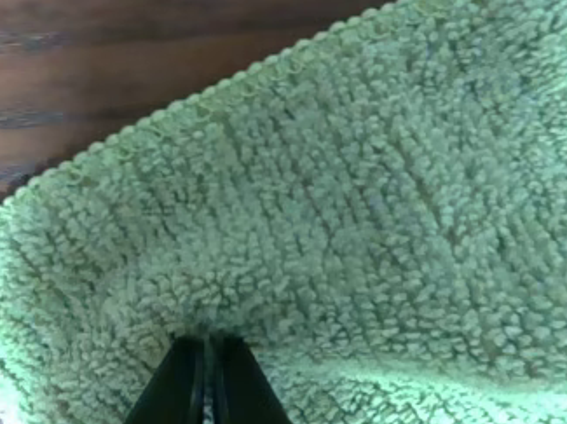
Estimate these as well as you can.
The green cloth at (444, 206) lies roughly 4.7 cm from the fingertips.
